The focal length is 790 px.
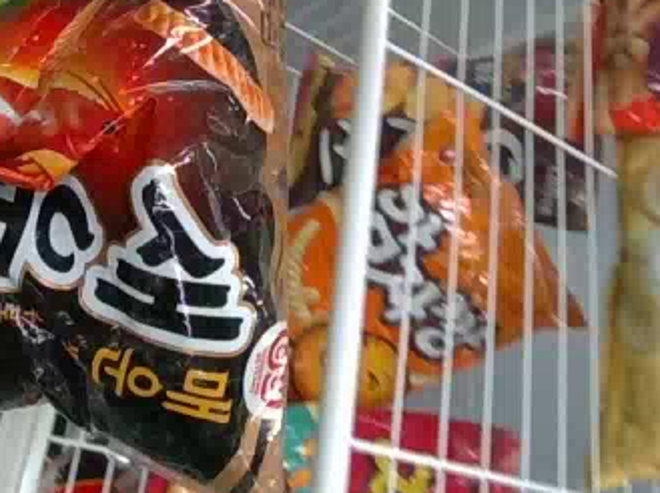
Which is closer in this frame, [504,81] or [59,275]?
[59,275]

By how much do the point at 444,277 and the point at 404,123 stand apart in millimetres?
123

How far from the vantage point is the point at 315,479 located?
264 mm

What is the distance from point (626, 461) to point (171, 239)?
254 millimetres

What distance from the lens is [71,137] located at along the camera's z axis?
0.181 metres

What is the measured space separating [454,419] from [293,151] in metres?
0.240

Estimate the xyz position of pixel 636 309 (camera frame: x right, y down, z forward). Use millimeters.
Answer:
(137, 27, 375)

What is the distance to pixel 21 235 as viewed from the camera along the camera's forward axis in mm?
188

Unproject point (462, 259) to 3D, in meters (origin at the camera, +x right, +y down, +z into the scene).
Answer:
(0.084, 0.007, 0.523)

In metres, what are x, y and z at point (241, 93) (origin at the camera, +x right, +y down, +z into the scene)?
(-0.022, -0.039, 0.195)

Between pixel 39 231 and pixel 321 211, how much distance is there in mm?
358

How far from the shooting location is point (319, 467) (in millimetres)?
265

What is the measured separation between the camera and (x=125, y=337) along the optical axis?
0.185 metres

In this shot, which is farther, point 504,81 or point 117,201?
point 504,81

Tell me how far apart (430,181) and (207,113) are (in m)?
0.351

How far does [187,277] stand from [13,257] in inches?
1.80

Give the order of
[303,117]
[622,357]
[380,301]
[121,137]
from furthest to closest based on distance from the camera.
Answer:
[303,117] > [380,301] > [622,357] > [121,137]

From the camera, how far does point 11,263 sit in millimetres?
189

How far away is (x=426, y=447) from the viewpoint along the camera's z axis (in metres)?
0.532

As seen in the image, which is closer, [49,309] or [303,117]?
[49,309]

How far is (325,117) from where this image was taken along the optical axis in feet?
2.031

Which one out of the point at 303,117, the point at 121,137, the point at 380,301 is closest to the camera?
the point at 121,137

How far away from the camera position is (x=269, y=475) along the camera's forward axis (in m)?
0.198
